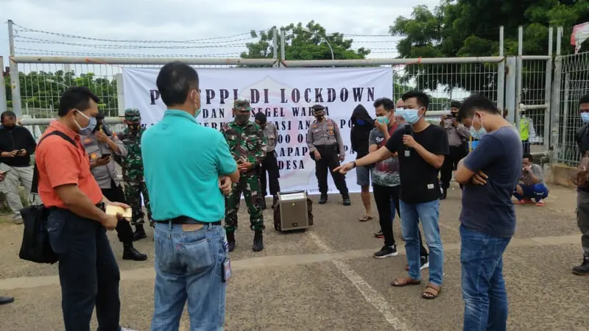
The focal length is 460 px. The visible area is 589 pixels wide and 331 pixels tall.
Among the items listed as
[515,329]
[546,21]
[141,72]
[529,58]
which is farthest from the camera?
[546,21]

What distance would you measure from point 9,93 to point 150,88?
2.61 meters

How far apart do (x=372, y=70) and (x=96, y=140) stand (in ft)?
17.0

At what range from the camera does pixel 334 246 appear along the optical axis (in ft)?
19.5

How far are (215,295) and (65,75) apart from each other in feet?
20.4

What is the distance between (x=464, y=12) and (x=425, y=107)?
16.0 m

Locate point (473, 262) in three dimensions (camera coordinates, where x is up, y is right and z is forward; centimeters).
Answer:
(-66, 121, 309)

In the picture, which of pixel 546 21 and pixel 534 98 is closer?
pixel 534 98

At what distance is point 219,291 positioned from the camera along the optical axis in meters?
2.51

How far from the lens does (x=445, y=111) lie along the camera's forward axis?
356 inches

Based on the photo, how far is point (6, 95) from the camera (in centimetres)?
809

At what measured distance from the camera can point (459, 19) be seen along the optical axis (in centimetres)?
1845

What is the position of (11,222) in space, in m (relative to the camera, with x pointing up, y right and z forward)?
(-0.92, -4.54, 7.35)

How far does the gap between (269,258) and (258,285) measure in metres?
0.86

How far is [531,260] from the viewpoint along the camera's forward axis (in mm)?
5227

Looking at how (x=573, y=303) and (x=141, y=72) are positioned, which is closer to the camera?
(x=573, y=303)

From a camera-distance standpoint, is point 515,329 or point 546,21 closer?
point 515,329

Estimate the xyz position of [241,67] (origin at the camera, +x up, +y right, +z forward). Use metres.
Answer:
(1.79, -0.97, 8.32)

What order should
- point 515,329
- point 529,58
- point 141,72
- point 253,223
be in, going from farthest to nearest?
point 529,58 > point 141,72 > point 253,223 > point 515,329

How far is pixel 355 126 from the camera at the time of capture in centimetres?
774

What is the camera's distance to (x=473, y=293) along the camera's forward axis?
3.11 meters

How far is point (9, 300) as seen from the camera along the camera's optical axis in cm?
433

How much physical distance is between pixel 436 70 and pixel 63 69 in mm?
6810
